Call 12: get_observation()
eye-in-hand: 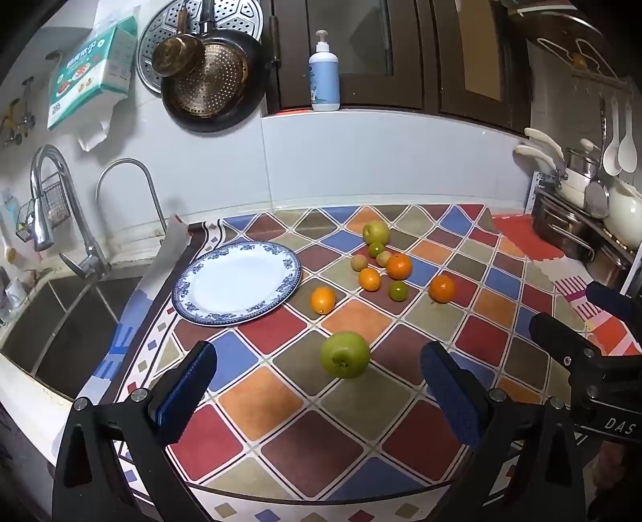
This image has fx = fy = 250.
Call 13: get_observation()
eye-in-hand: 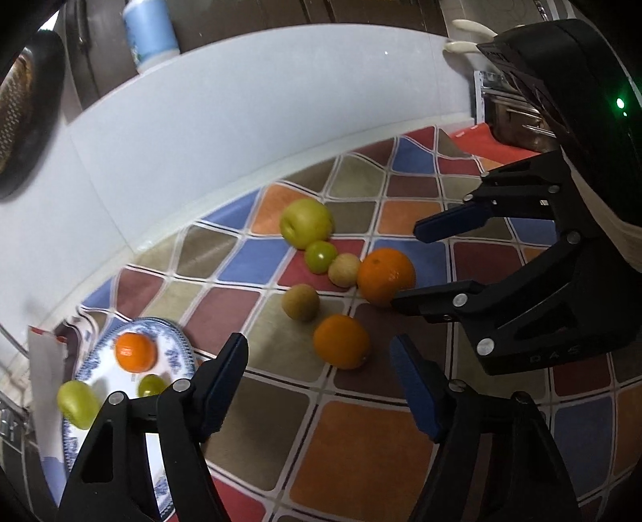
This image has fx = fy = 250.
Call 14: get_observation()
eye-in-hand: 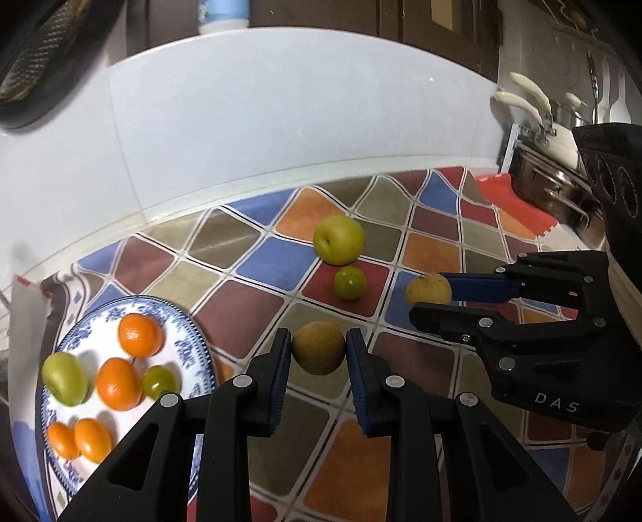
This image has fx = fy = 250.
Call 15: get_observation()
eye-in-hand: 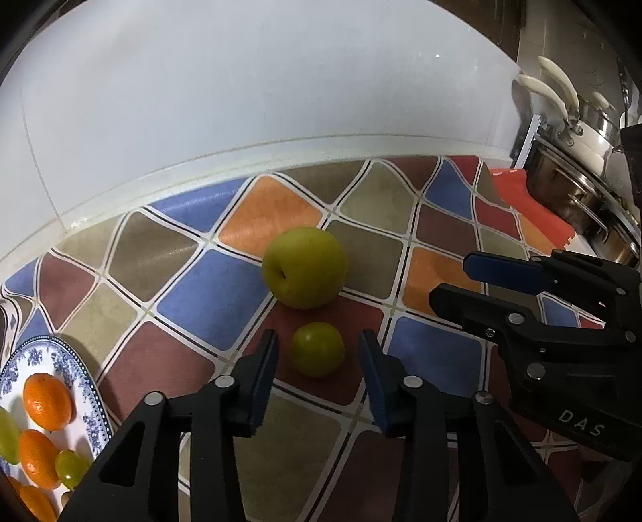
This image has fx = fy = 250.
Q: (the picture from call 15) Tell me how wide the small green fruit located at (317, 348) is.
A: 28 mm
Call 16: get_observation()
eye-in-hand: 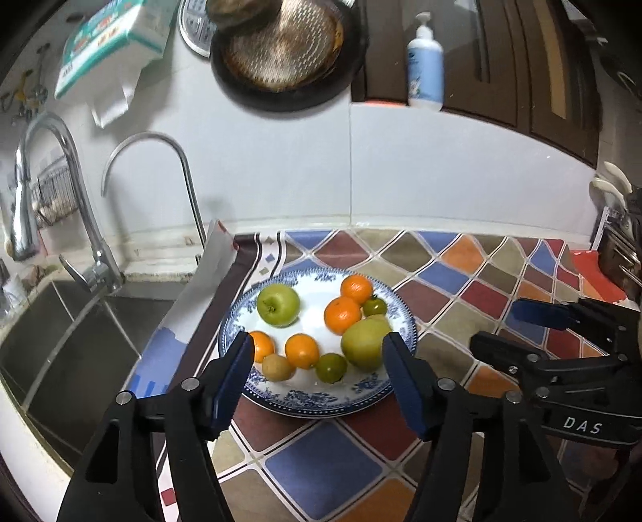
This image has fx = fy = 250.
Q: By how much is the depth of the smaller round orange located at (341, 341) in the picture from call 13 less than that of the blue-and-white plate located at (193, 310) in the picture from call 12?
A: 192 mm
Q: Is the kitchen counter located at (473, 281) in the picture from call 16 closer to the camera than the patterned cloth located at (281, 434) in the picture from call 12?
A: No
